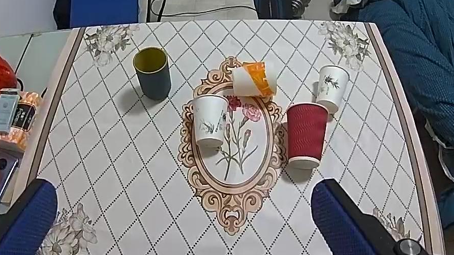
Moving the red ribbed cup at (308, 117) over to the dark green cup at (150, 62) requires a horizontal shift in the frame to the left.
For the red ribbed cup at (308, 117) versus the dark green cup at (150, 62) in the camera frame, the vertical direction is down.
